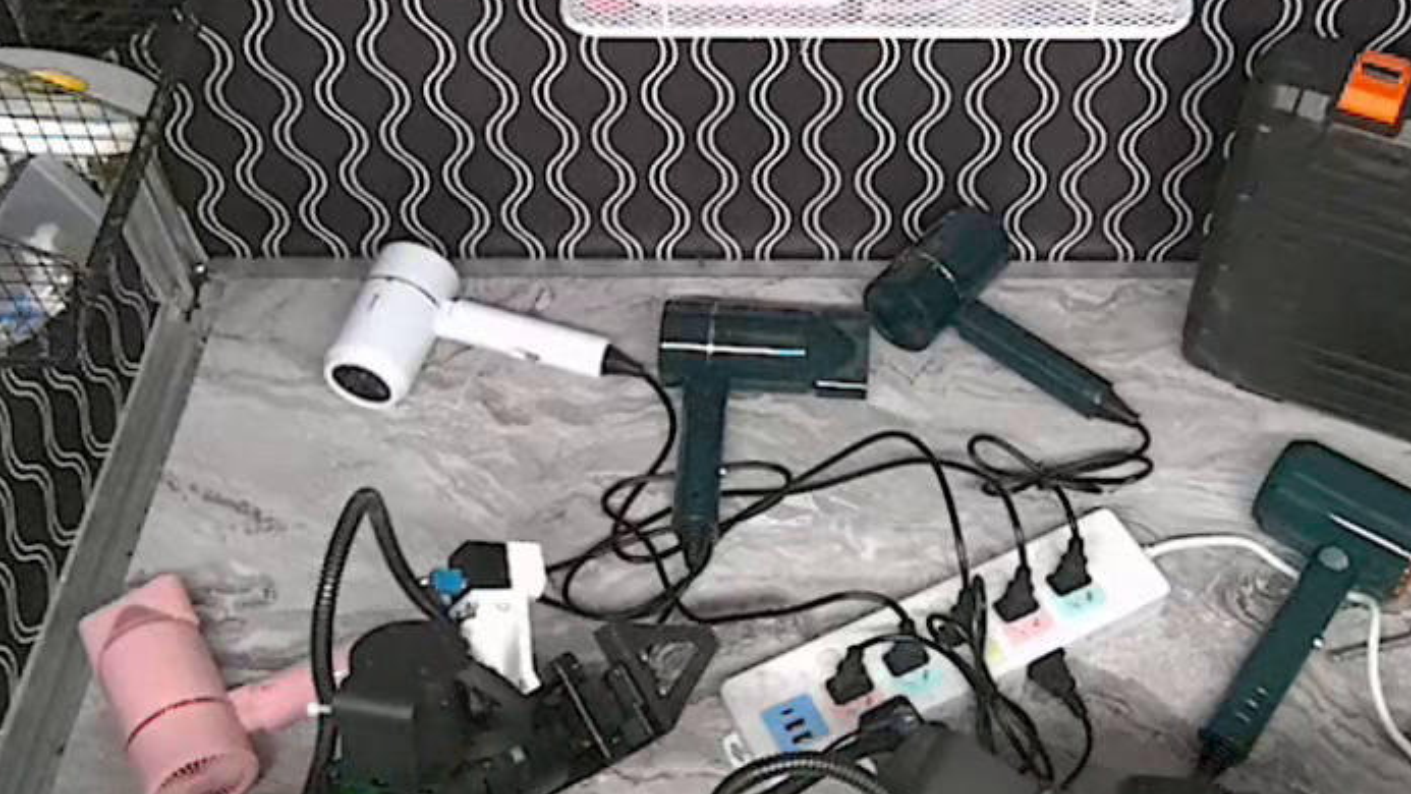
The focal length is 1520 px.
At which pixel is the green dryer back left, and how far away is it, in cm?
(711, 347), 110.9 cm
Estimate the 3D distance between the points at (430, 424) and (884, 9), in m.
0.468
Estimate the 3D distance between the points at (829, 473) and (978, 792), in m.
0.396
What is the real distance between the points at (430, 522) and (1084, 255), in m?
0.568
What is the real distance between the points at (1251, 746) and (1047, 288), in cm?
42.6
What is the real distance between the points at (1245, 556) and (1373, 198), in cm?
26.1
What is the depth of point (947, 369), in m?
1.168
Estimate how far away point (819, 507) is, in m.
1.086
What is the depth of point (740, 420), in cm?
113.1
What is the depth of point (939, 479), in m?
0.973
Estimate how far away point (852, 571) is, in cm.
105.3
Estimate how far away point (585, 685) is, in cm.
81.2
